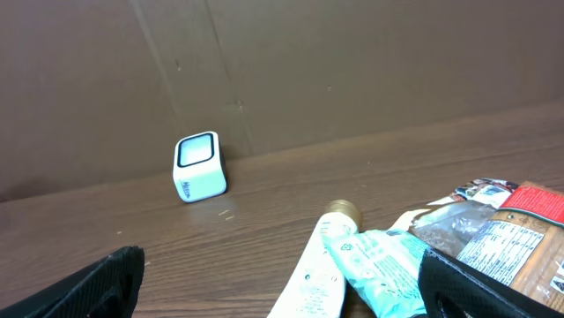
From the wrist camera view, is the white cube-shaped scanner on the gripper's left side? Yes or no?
yes
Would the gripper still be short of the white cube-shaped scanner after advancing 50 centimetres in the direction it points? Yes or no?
no
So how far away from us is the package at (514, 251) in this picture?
23.0 centimetres
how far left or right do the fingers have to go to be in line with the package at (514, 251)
right by 19.0 centimetres
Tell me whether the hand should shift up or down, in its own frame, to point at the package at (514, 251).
down
